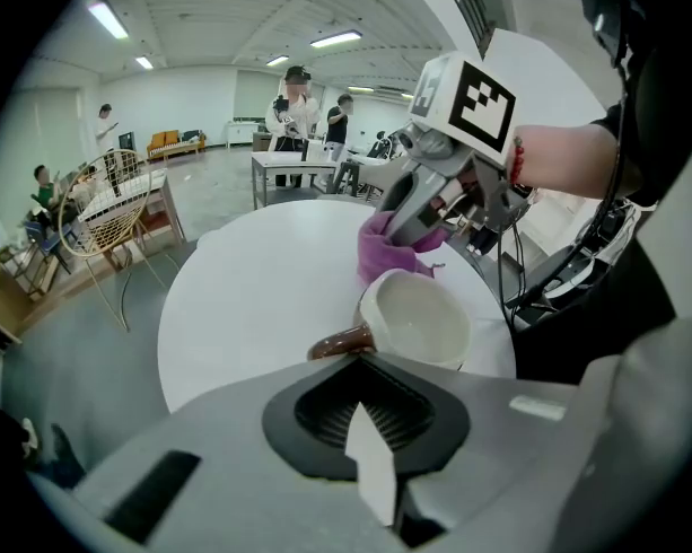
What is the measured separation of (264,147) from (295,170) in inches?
79.01

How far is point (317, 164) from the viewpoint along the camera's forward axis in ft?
4.115

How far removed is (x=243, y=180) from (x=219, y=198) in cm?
72.6

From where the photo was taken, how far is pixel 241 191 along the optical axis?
2152mm

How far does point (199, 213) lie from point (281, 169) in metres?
1.347

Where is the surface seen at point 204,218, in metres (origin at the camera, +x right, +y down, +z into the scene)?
(-1.619, -0.649, 1.596)

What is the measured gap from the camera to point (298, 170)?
1207mm

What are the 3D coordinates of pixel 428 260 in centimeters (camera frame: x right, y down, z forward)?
(15.5, -3.0, 30.0)

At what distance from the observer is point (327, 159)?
132.5 cm

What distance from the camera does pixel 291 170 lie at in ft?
3.877

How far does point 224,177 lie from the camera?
237.1cm

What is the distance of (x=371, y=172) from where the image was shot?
87.8 cm

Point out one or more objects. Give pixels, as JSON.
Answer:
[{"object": "wire chair", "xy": [106, 210]}, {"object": "cloth", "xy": [388, 246]}]

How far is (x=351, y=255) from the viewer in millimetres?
267
